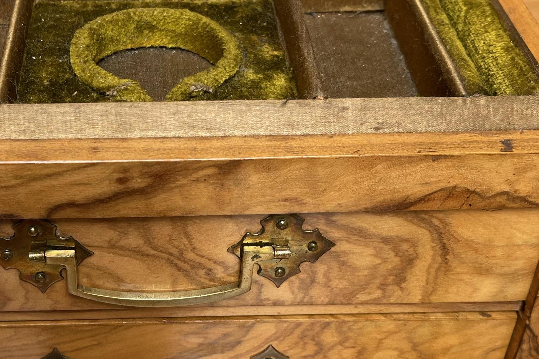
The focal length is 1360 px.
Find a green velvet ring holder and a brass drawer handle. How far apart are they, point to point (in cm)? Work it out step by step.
Green velvet ring holder: at (153, 37), depth ~ 48.6 cm
Brass drawer handle: at (70, 253), depth ~ 40.3 cm
Gap in the image plane ~ 8.1 cm
Depth gap = 48.6 - 40.3 = 8.3 cm
Distance = sqrt(gap in the image plane**2 + depth gap**2) = sqrt(8.1**2 + 8.3**2) = 11.6 cm
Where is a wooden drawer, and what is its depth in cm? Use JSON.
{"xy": [157, 264], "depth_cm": 40.9}
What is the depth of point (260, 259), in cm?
40.4
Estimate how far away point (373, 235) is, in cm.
40.3
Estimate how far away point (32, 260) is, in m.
0.404
